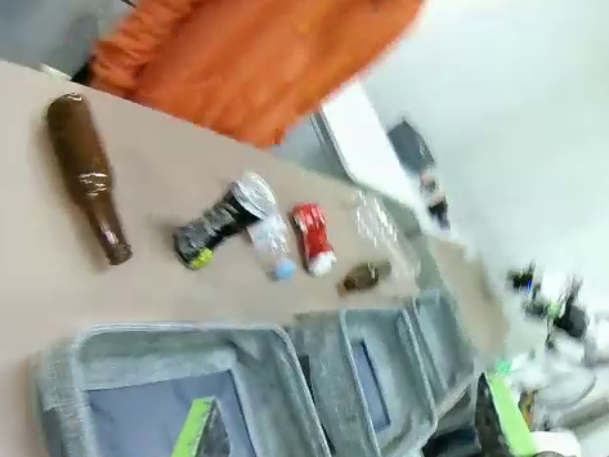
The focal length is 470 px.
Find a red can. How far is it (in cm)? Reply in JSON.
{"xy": [312, 236], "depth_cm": 78.8}
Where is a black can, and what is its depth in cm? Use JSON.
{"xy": [210, 227], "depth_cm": 51.1}
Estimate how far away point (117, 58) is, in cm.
65.4
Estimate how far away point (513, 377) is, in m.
1.953
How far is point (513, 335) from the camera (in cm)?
309.8
